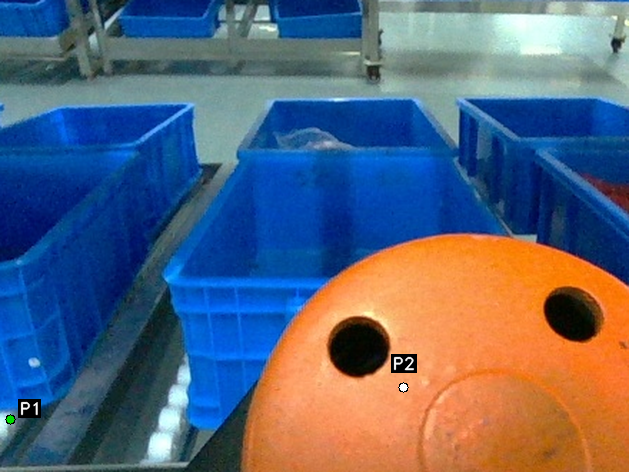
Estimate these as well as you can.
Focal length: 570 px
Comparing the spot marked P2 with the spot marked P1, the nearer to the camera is the spot marked P2.
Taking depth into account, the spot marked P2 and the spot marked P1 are 63.9 cm apart.
